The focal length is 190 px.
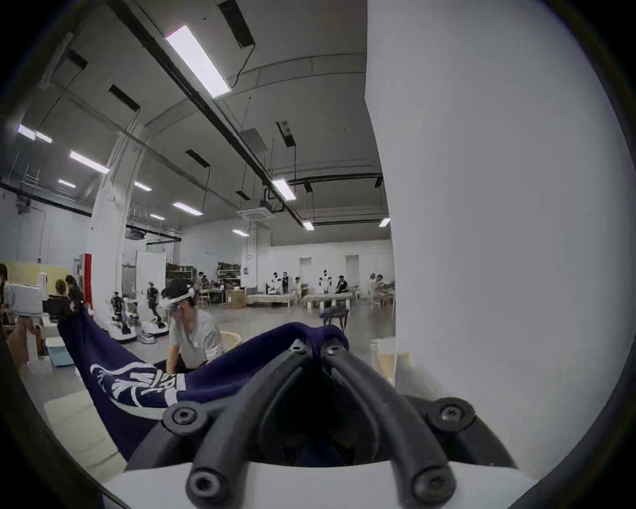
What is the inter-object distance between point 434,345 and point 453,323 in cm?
19.0

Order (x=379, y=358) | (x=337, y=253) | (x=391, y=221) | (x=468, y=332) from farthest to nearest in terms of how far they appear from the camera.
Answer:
(x=337, y=253)
(x=379, y=358)
(x=391, y=221)
(x=468, y=332)

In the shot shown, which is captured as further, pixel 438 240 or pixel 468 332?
pixel 438 240

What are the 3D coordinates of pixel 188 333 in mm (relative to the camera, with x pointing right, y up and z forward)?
(-950, -573, 1097)

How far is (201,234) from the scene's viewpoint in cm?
1012.4

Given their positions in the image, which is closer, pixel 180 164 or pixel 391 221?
pixel 391 221

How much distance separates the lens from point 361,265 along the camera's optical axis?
899.6cm

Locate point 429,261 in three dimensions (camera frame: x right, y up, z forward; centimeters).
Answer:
(49.1, -3.0, 73.6)

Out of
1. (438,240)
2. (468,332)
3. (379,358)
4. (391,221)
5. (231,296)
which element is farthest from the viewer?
(231,296)

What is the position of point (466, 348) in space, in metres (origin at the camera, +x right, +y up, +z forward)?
(0.450, -0.281, 0.406)

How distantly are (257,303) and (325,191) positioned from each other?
239.85 inches

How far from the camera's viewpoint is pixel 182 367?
3.468 feet

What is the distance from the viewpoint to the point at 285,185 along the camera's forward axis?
4.225 metres

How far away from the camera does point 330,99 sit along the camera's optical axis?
3542 millimetres

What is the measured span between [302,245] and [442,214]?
29.572 feet

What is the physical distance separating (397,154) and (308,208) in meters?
9.515

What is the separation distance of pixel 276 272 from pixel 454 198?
9400 millimetres

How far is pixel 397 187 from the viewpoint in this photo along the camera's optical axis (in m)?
1.089

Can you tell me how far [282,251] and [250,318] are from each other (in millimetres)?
4525

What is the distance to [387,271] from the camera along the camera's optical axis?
28.852 ft

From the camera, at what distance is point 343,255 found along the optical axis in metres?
9.184

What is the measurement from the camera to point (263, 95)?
3.255 metres

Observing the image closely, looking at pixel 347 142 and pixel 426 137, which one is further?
pixel 347 142
